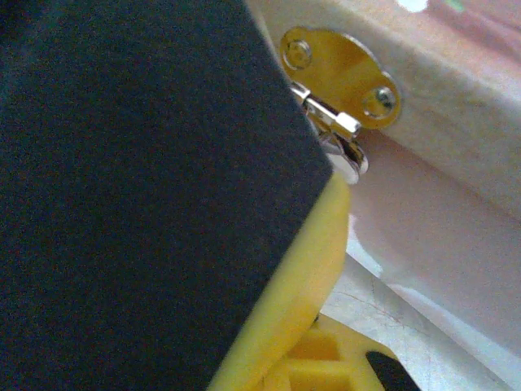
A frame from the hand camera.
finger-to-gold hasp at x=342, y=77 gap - 6.9 centimetres.
